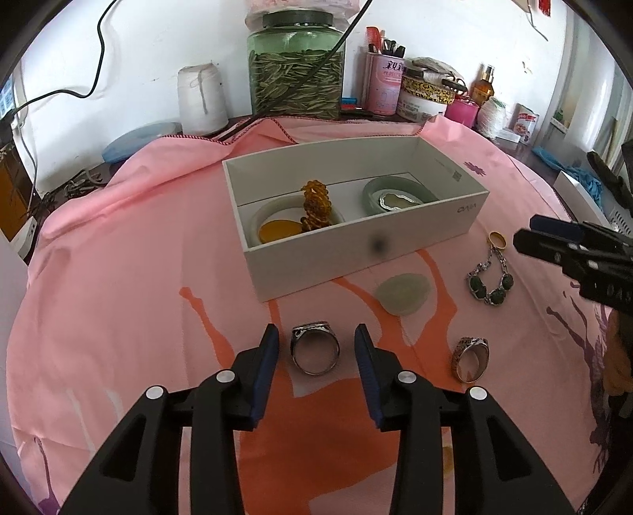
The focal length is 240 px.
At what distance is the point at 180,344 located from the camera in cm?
12.1

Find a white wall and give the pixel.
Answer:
(435, 23)

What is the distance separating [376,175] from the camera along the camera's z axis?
219 millimetres

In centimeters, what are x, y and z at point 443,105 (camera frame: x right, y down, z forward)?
(22.5, -29.2, 31.8)

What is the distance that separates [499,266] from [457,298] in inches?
2.60

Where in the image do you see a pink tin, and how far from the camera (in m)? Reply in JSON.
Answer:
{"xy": [386, 83], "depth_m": 0.305}

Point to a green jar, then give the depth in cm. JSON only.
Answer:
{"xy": [296, 71], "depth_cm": 20.8}

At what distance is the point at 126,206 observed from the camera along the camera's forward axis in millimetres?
193

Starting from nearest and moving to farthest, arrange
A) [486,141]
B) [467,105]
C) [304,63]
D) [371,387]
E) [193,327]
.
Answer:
[371,387]
[193,327]
[304,63]
[486,141]
[467,105]

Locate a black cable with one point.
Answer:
[103,49]

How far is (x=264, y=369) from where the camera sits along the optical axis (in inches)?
3.46

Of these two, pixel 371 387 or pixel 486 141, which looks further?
pixel 486 141

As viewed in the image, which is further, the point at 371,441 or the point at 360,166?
the point at 360,166

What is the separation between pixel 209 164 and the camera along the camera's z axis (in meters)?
0.219

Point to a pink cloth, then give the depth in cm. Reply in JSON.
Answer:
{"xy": [118, 277], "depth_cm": 14.5}

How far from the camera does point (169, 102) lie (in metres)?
0.276

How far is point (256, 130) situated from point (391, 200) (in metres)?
0.171

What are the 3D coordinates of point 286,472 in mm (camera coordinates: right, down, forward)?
(-15, 96, 85)

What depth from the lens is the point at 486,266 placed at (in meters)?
0.164

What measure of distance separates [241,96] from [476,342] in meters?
0.444

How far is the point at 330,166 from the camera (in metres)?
0.193

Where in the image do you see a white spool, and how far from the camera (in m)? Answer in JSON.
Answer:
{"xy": [201, 95], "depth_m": 0.245}

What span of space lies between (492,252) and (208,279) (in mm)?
226
